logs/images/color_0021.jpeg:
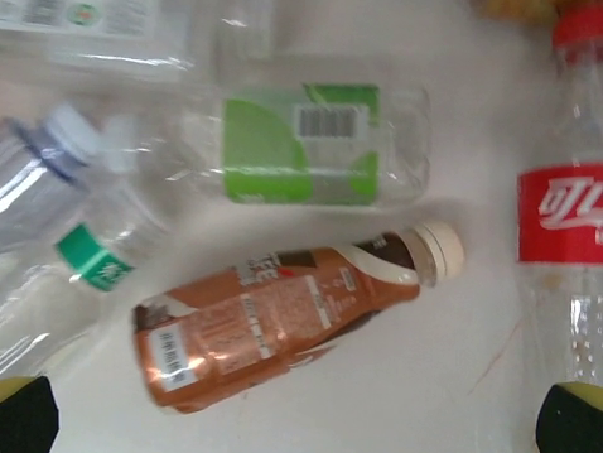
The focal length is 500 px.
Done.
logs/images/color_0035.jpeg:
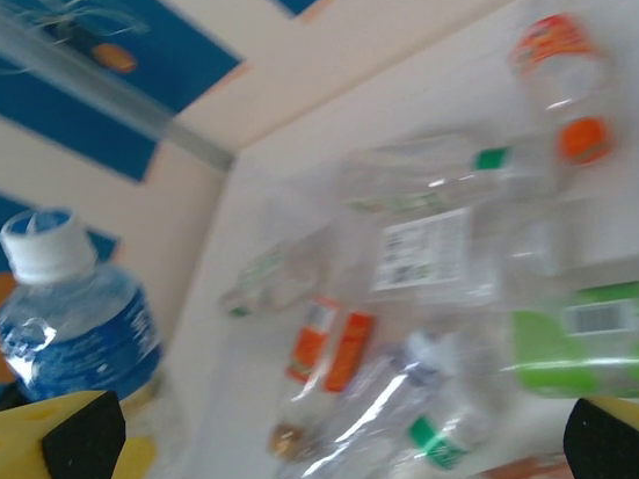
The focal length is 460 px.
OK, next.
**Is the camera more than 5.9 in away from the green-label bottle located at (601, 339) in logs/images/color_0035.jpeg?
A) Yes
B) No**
A)

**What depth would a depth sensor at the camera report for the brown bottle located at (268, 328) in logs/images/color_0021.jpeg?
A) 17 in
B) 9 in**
B)

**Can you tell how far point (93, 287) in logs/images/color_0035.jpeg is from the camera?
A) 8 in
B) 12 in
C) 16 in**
A)

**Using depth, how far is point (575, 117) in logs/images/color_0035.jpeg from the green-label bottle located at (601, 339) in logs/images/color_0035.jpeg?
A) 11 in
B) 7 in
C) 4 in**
B)

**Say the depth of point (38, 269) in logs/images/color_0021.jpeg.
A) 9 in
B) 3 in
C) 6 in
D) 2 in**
A)

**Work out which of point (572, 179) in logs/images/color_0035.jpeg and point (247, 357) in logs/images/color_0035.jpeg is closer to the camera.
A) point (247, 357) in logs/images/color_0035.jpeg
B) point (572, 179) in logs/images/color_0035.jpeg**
B)

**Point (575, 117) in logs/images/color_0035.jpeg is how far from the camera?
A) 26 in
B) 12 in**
B)

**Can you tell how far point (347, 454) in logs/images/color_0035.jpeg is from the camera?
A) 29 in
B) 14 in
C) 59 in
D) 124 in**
B)

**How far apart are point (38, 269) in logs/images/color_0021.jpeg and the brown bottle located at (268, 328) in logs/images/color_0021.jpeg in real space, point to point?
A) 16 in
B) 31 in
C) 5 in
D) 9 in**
C)

